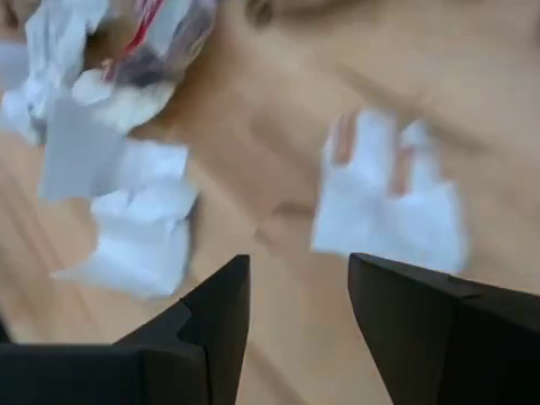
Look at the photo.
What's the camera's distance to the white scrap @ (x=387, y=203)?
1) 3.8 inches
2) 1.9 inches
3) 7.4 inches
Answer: 3
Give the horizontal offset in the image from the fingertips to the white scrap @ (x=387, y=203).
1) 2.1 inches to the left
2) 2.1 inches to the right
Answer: 2
